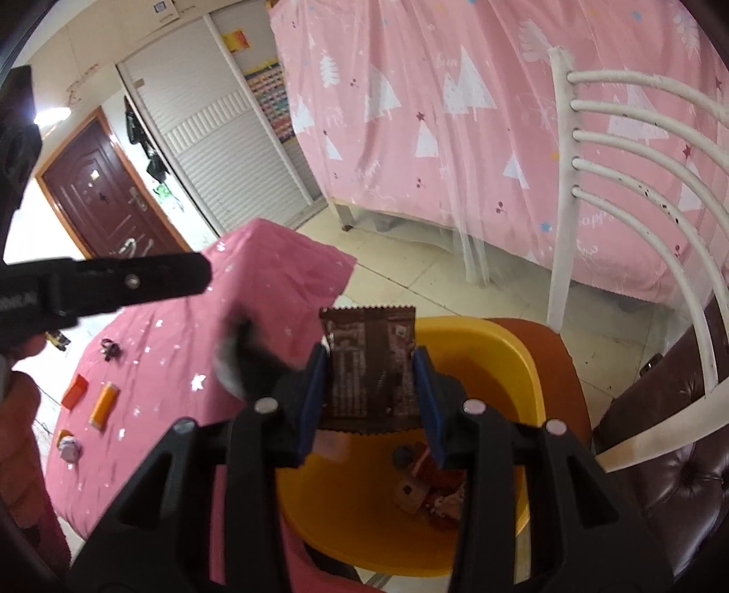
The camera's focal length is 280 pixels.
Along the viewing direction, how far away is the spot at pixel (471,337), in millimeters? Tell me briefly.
About 244 mm.
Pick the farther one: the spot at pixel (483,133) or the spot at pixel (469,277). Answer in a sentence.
My answer is the spot at pixel (469,277).
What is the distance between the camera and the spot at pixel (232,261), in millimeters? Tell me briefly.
About 258 mm from the camera.
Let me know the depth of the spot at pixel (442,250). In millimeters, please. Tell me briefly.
Close to 1323 mm.
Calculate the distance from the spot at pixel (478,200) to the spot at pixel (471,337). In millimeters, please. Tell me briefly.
Close to 731 mm.
